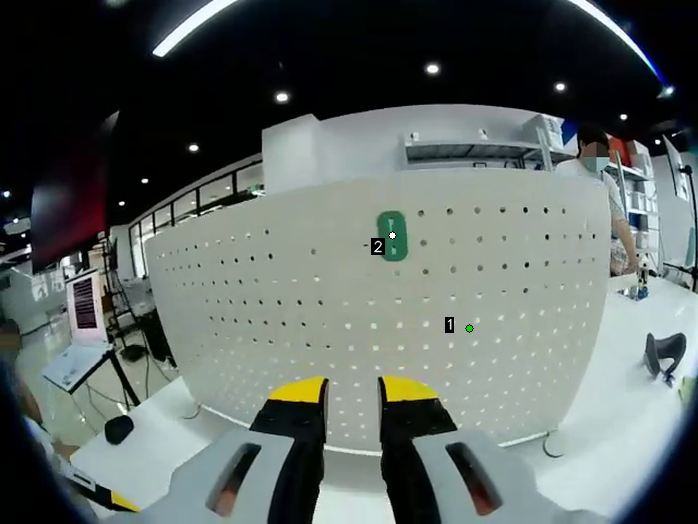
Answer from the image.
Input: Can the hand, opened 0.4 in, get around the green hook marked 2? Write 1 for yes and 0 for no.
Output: 0
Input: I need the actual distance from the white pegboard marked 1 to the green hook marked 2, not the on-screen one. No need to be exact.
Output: 5 in
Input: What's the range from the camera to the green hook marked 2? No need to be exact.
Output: 8 in
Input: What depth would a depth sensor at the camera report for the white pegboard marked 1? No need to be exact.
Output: 8 in
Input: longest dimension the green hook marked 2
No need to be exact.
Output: 2 in
